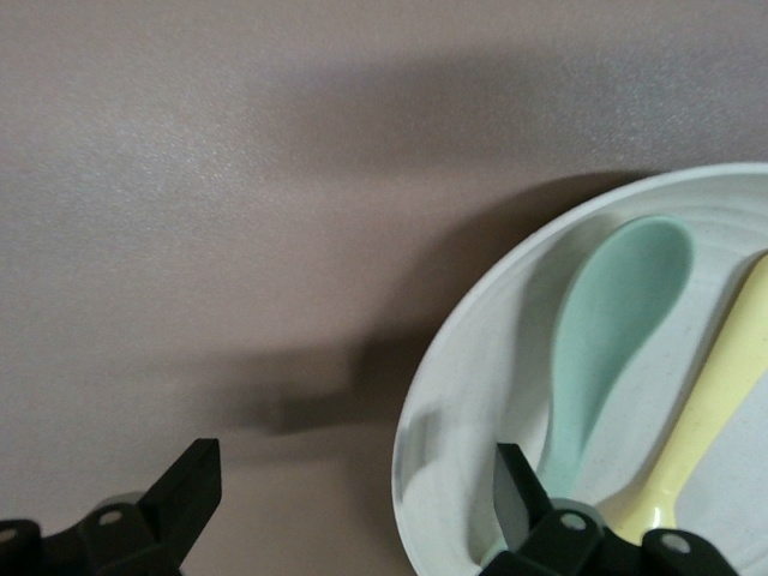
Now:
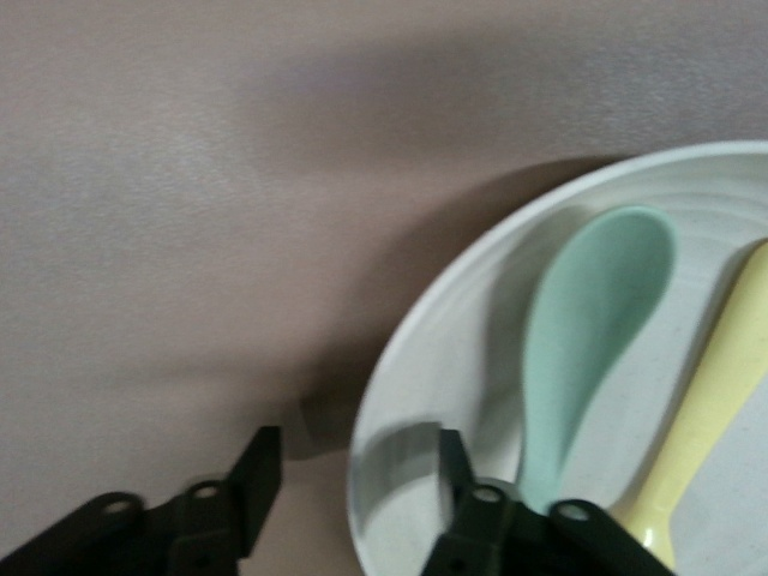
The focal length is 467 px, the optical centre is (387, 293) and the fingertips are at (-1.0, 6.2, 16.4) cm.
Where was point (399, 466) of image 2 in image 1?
[432, 444]
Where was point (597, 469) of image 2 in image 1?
[611, 455]
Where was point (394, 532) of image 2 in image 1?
[425, 496]
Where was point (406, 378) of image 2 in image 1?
[444, 363]
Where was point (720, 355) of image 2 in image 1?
[726, 353]
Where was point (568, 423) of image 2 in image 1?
[589, 410]
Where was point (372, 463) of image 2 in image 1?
[412, 438]
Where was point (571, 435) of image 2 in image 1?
[592, 421]
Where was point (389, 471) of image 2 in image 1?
[424, 444]
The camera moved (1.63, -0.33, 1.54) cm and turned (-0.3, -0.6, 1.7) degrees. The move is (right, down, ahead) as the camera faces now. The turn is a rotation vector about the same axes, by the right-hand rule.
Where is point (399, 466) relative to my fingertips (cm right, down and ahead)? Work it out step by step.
Match in image 1: (432, 444)
Lens distortion: small
Without the rotation = (432, 444) rotated by (0.3, 0.6, -1.7) degrees = (441, 440)
Disparity in x = 441 − 399 = 42 px
Pixels from centre = 441 − 387 = 54 px
Depth = (focal length × move right − pixels from centre × move ahead) / disparity = (467 × 1.63 − 54 × 1.54) / 42 = (761.21 − 83.16) / 42 = 678.05 / 42 = 16.1 cm
Right of the camera = (x − centre x) × depth / focal length = (399 − 387) × 16.1 / 467 = 0.4 cm
Down from the camera = (y − centre y) × depth / focal length = (466 − 293) × 16.1 / 467 = 6.0 cm
From the fingertips = (right, down, depth) − fingertips = (0.4, 6.0, 16.1) − (-1.0, 6.2, 16.4) = (1.4, -0.2, -0.3) cm
Between the fingers? yes
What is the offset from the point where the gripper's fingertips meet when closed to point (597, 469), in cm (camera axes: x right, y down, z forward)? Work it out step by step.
Match in image 1: (611, 455)
Lens distortion: small
Without the rotation = (611, 455) rotated by (0.3, 0.6, -1.7) degrees = (621, 446)
Disparity in x = 621 − 597 = 24 px
Pixels from centre = 621 − 387 = 234 px
Depth = (focal length × move right − pixels from centre × move ahead) / disparity = (467 × 1.63 − 234 × 1.54) / 24 = (761.21 − 360.36) / 24 = 400.85 / 24 = 16.7 cm
Right of the camera = (x − centre x) × depth / focal length = (597 − 387) × 16.7 / 467 = 7.5 cm
Down from the camera = (y − centre y) × depth / focal length = (469 − 293) × 16.7 / 467 = 6.3 cm
From the fingertips = (right, down, depth) − fingertips = (7.5, 6.3, 16.7) − (-1.0, 6.2, 16.4) = (8.5, 0.1, 0.3) cm
Between the fingers? no
